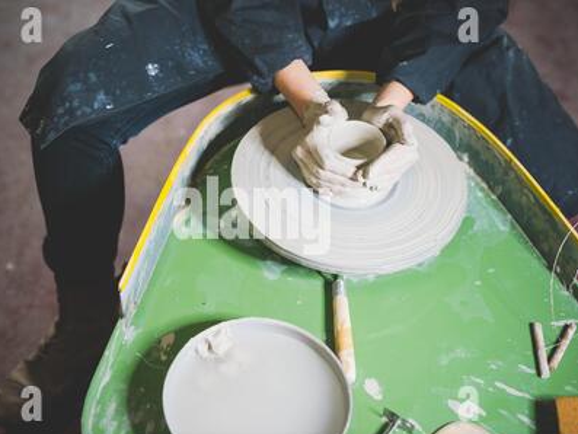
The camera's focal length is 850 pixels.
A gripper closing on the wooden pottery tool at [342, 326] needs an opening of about 22 millimetres.
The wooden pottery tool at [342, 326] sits 1057 millimetres from the camera.
